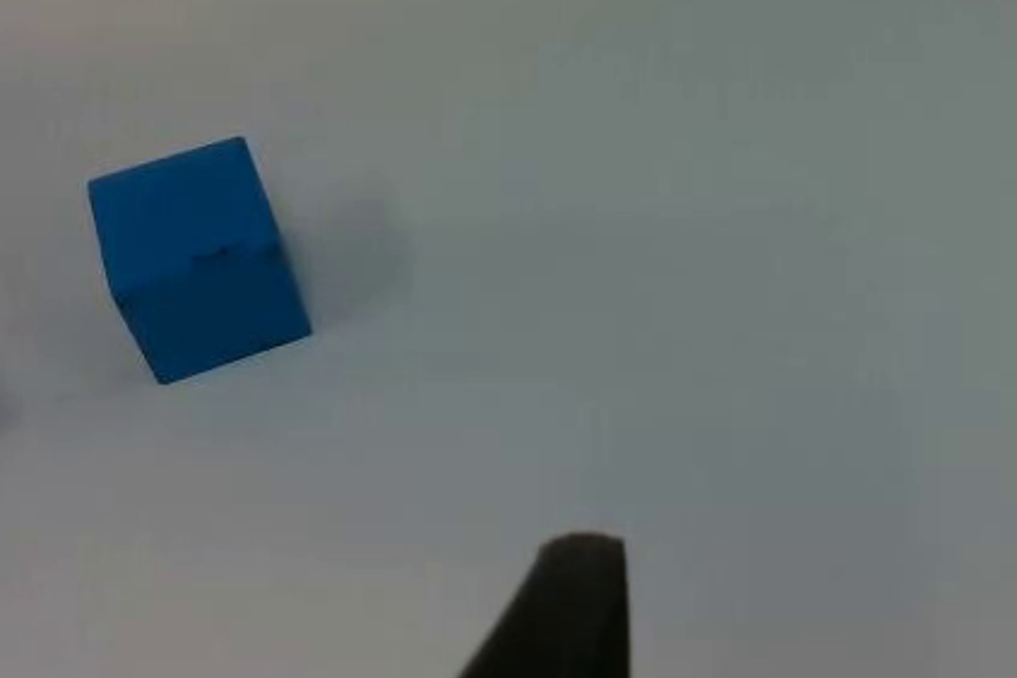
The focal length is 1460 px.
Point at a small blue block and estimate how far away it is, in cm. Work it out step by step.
Location: (198, 270)
Opposite edges: (161, 159), (228, 362)
Size in the image = √((228 − 161)² + (362 − 159)²) = 214 px
Real size ≈ 6.7 cm
Distance = focal length × real size ÷ size in the image = 1460 × 6.7 ÷ 214 = 45.7 cm
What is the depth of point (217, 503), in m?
0.439
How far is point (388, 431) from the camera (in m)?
0.454
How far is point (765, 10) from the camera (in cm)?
57.9
